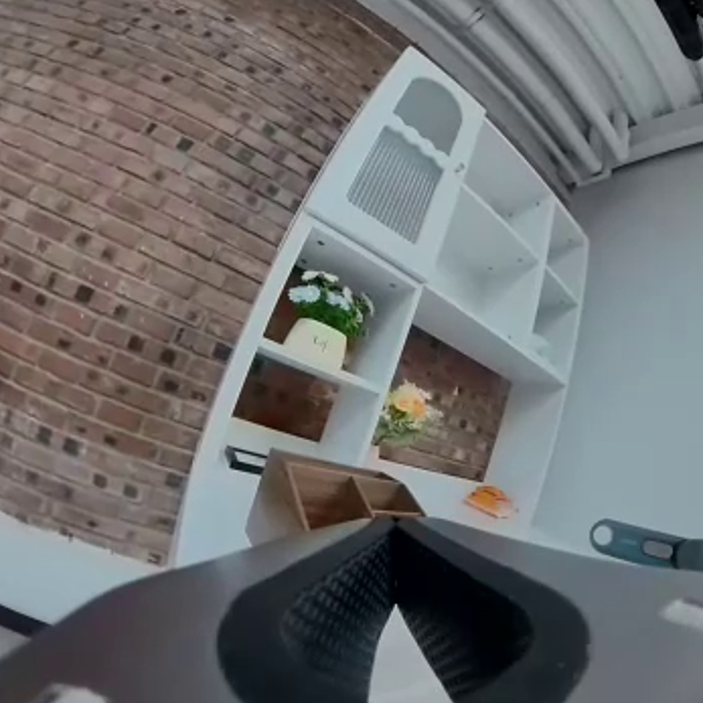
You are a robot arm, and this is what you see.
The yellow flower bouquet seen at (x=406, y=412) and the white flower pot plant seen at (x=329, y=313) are 0.276 m apart.
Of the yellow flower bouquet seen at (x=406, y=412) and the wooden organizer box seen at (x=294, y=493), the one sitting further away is the yellow flower bouquet.
